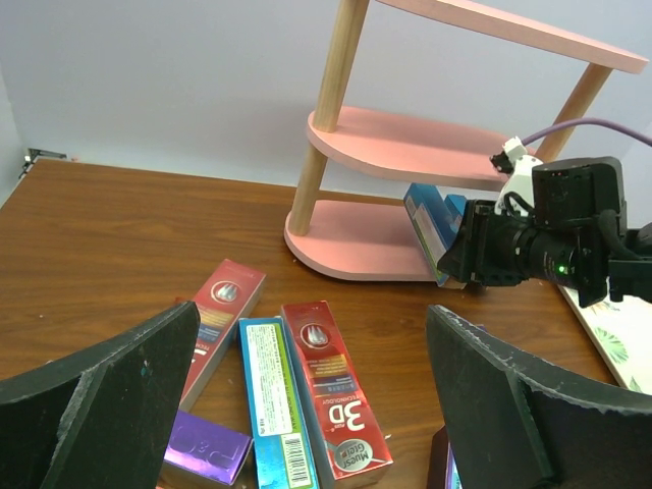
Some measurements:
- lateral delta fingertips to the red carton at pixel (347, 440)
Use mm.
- Right: 22 mm
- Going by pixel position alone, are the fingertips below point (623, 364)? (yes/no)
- No
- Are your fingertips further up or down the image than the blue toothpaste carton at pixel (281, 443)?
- Up
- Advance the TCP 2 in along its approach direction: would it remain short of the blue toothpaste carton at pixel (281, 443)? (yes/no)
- No
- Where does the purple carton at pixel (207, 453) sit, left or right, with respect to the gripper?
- Left
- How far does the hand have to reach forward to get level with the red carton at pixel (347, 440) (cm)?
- About 2.6 cm
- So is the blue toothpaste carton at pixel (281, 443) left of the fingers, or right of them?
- Left
